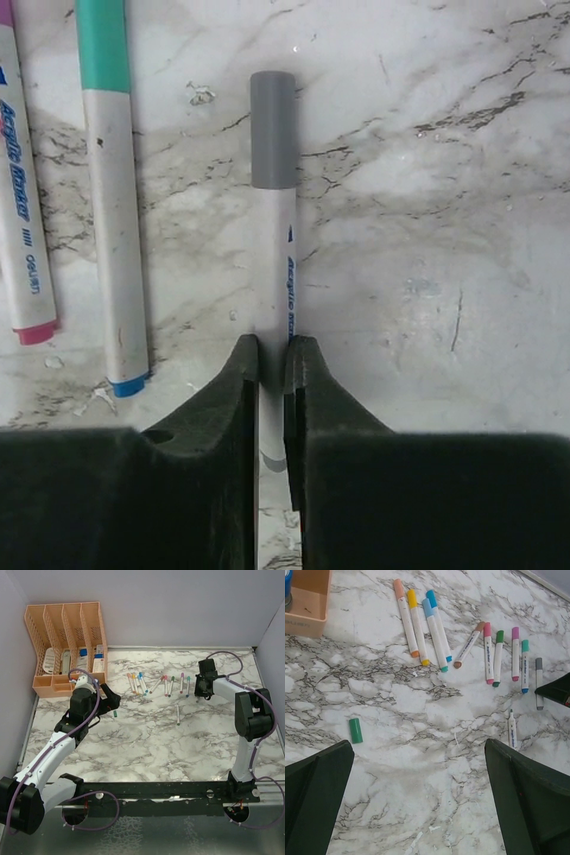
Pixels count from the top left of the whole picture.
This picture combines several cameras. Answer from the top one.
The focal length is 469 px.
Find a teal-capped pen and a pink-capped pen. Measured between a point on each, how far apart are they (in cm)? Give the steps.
Teal-capped pen: at (114, 226), depth ≈ 13.5 cm
Pink-capped pen: at (11, 178), depth ≈ 13.4 cm
Gap across the image ≈ 3.3 cm
Depth gap = 13.5 − 13.4 = 0.1 cm
Straight-line distance = √(gap across the image² + depth gap²) = √(3.3² + 0.1²) = 3.3 cm
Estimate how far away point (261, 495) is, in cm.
8.9
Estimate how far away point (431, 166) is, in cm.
13.5
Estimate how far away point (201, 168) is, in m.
0.14
